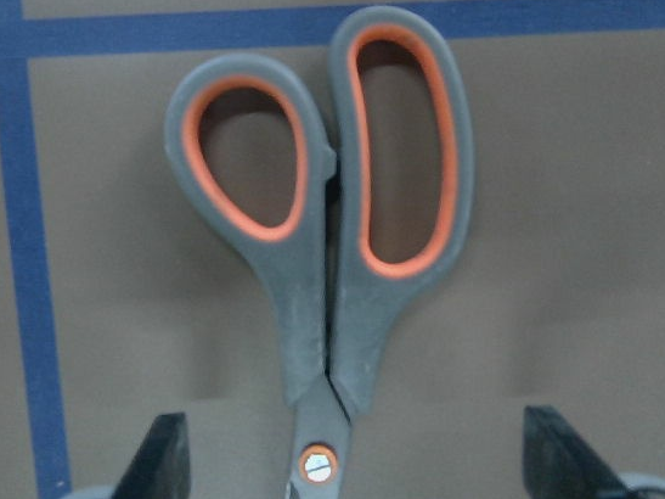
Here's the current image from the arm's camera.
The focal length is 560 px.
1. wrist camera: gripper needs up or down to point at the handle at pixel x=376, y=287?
up
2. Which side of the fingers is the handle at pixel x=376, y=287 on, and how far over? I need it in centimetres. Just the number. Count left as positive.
-0.5
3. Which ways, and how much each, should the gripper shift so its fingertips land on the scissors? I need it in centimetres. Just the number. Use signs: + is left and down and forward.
(0.7, -1.9, -0.7)
